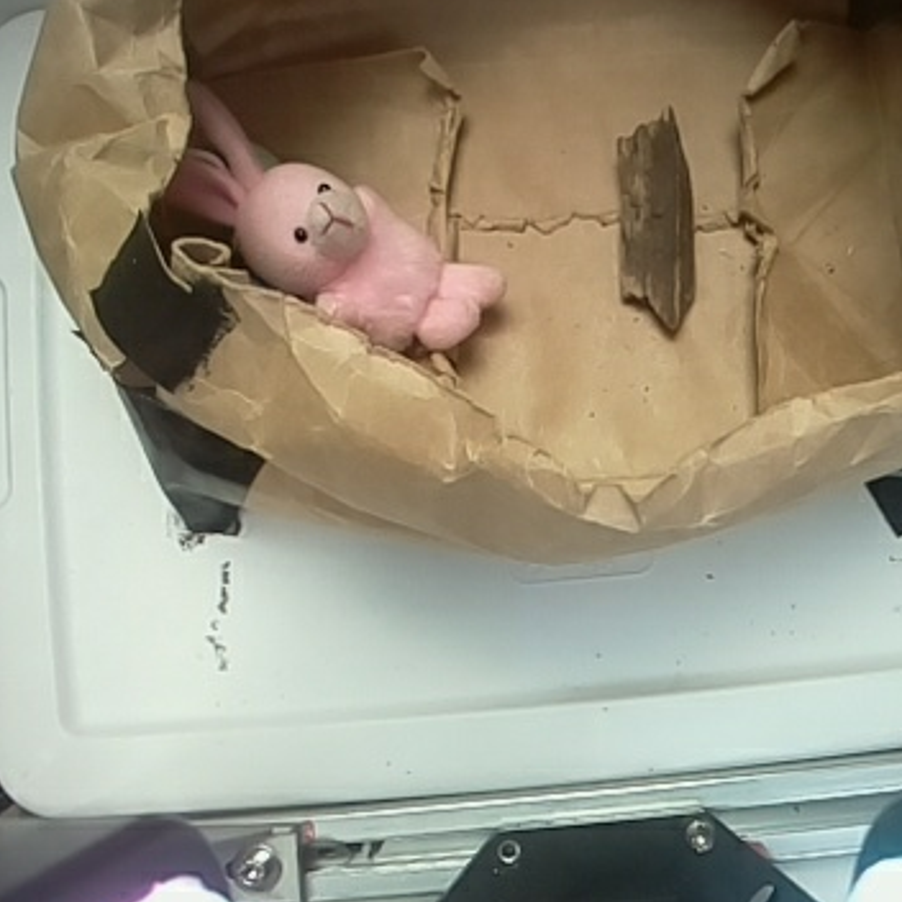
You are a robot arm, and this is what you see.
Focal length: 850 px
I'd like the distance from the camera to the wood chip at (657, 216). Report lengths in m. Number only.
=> 0.28
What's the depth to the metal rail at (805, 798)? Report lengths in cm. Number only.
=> 28
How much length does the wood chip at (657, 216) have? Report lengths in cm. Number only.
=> 7
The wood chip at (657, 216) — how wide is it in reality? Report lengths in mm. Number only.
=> 25
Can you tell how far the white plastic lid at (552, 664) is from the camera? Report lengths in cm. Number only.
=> 28
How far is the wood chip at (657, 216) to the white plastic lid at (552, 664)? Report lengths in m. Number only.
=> 0.15
